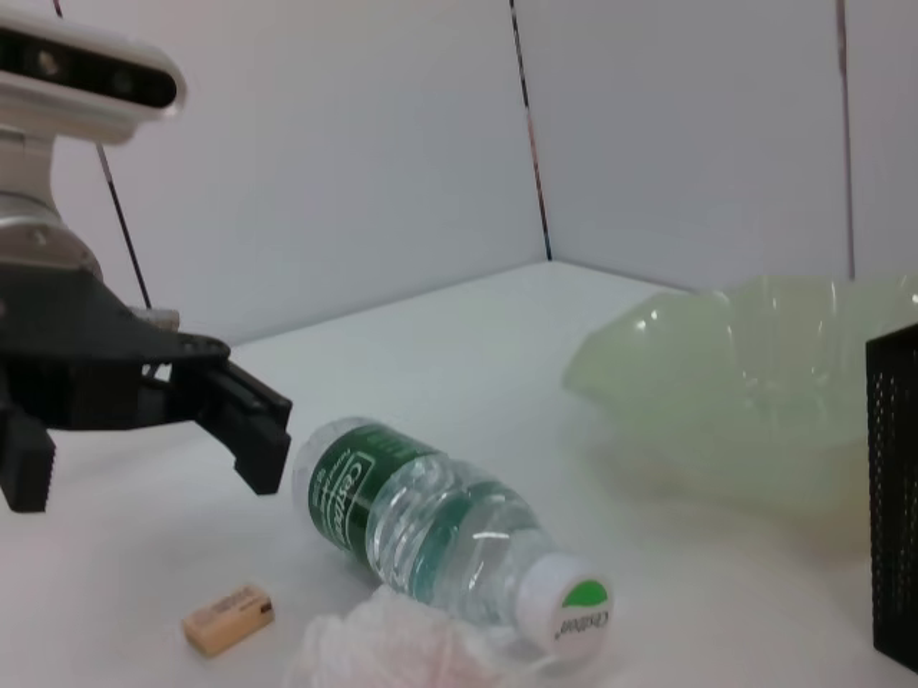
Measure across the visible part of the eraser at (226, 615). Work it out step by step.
Physical span ≈ 1.9 cm
Edges: (218, 600), (239, 639)
Span in pixels = √((239 - 218)² + (639 - 600)²) = 44 px
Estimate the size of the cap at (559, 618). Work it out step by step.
Physical span ≈ 3.4 cm
Edges: (548, 652), (580, 556)
Span in pixels = √((580 - 548)² + (652 - 556)²) = 101 px
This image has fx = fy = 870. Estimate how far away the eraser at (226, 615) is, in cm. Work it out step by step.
Distance from the camera = focal length × physical span / span in pixels = 870 × 1.9 / 44 = 37.6 cm
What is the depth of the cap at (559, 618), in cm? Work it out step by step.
Distance from the camera = focal length × physical span / span in pixels = 870 × 3.4 / 101 = 29.3 cm
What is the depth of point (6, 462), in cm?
25.3
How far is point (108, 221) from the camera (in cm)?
75.8
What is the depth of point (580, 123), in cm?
81.1
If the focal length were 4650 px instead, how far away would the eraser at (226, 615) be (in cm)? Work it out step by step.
Distance from the camera = focal length × physical span / span in pixels = 4650 × 1.9 / 44 = 200.8 cm
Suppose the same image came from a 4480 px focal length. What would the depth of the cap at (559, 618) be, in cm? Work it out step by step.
Distance from the camera = focal length × physical span / span in pixels = 4480 × 3.4 / 101 = 150.8 cm
